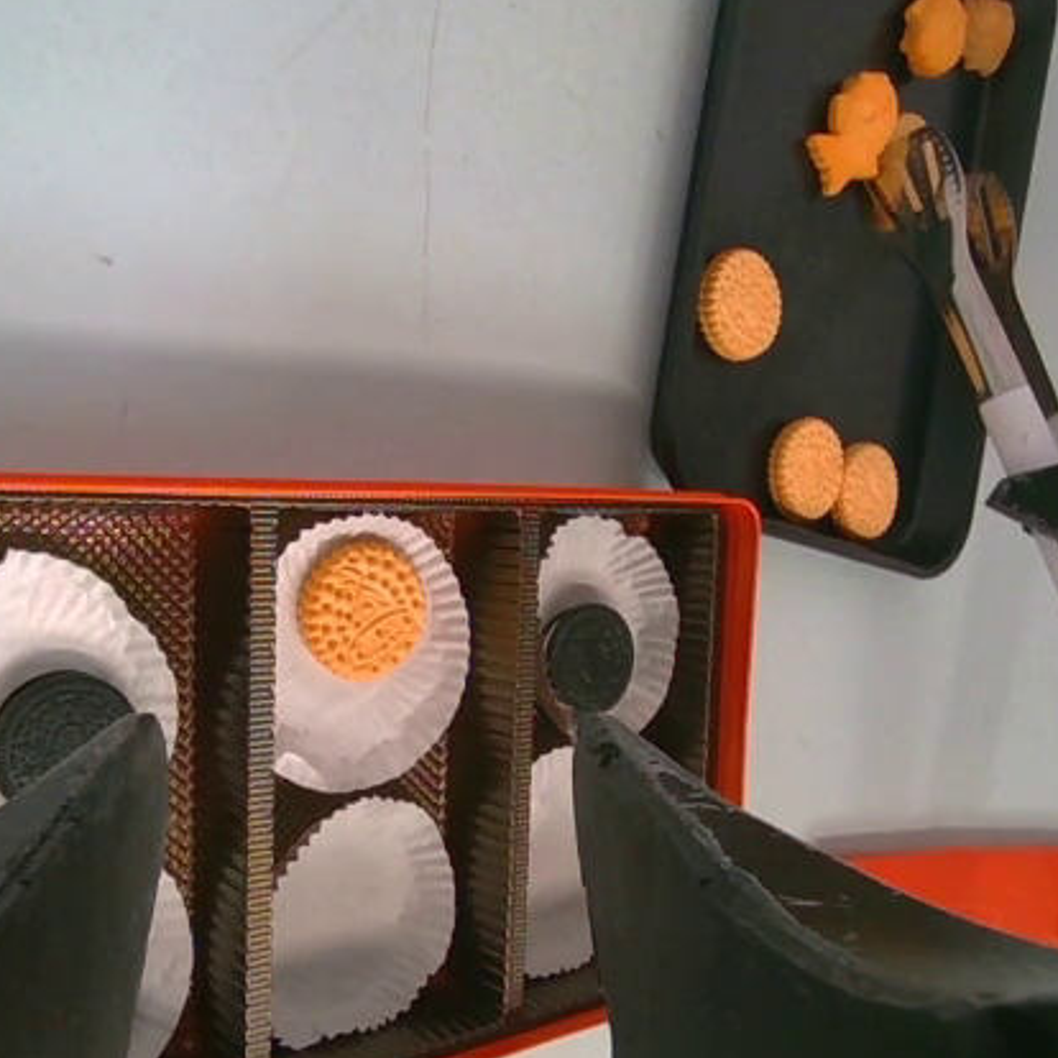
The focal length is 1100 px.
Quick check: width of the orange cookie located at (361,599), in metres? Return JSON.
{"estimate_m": 0.048}
